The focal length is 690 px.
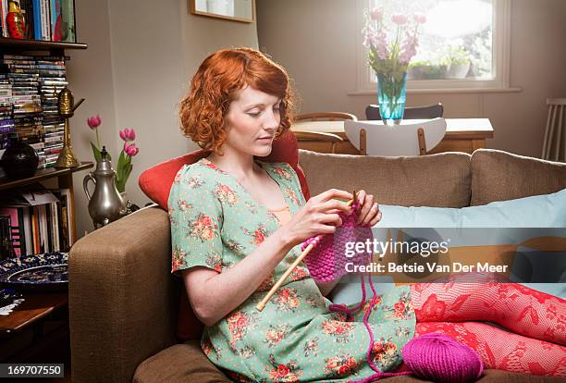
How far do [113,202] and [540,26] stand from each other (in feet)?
12.3

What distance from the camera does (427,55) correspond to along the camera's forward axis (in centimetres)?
536

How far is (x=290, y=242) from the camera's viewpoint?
4.36ft

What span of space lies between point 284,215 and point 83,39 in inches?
77.9

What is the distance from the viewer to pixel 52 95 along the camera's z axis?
2691 mm

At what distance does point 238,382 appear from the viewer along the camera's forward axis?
56.4 inches

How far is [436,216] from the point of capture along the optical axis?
1.82 m

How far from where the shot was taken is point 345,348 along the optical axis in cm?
139

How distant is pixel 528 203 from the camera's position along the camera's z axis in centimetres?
179

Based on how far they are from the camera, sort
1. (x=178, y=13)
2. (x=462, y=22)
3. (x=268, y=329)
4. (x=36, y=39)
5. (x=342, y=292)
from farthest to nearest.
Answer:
(x=462, y=22)
(x=178, y=13)
(x=36, y=39)
(x=342, y=292)
(x=268, y=329)

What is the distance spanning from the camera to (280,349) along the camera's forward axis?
1.38m

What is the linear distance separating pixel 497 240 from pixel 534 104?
381 cm

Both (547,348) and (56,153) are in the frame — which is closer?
(547,348)

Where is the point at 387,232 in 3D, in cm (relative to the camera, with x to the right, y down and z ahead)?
(28, 11, 182)

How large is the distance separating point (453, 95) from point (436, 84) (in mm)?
159

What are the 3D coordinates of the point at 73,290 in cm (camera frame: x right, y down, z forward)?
(-42, 20, 138)

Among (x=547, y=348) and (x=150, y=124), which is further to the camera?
(x=150, y=124)

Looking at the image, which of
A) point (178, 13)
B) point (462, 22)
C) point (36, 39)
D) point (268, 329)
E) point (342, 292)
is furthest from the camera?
point (462, 22)

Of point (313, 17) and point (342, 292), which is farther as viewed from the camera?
point (313, 17)

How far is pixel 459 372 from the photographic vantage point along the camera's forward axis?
1.29 metres

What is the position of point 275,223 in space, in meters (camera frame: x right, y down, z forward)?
(-0.02, 0.07, 1.52)

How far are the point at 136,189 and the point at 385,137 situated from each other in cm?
128

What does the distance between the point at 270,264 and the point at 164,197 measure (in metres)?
0.42
